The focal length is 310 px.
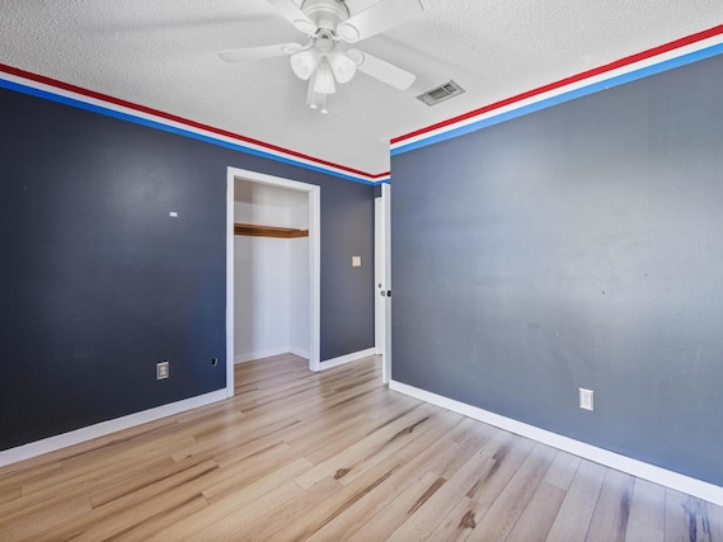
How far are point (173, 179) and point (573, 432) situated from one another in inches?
146

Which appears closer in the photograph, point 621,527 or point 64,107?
point 621,527

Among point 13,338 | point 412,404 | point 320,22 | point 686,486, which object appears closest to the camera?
point 320,22

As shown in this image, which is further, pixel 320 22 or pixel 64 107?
pixel 64 107

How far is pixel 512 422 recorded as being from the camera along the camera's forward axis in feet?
7.78

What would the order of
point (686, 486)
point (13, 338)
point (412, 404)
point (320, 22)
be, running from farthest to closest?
1. point (412, 404)
2. point (13, 338)
3. point (686, 486)
4. point (320, 22)

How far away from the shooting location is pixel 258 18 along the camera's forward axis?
160 cm

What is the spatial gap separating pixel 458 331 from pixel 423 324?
36 cm

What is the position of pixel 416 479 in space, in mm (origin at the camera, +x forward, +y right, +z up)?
(1863, 335, -1270)

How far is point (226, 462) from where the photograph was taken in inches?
79.8

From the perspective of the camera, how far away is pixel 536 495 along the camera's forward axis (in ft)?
5.65

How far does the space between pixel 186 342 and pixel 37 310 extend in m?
0.98

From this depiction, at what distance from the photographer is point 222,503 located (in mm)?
1676

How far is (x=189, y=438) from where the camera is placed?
232 cm

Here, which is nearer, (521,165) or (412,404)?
(521,165)

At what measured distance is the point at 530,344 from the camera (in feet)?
7.51

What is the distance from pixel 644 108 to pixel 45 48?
363cm

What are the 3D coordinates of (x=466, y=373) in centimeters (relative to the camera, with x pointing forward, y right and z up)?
(264, 92, -89)

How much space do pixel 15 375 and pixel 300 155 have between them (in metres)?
2.95

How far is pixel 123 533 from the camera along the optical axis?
1485mm

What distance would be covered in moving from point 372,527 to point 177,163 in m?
3.04

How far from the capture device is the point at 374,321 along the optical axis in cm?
445

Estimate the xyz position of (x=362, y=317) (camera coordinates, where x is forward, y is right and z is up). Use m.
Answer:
(4.29, 0.02, -0.66)
